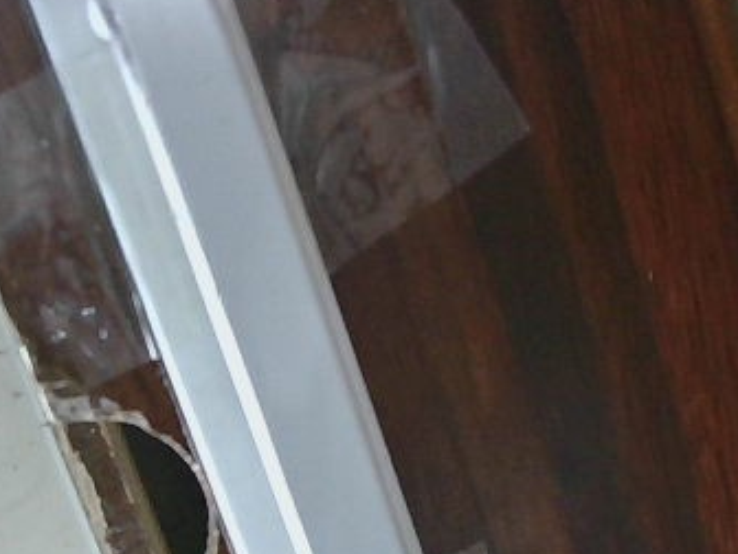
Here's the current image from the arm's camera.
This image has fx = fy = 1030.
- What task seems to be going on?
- Unclear; perhaps taping down a metallic strip.
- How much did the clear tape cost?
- Can't tell from the photo.
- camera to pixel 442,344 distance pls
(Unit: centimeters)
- 25.4 cm.
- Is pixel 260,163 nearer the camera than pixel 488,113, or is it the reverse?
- Pixel 260,163.
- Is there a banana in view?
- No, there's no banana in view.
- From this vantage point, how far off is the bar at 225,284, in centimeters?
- 13.3 cm.
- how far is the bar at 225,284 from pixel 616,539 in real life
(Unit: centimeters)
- 16.9 cm.
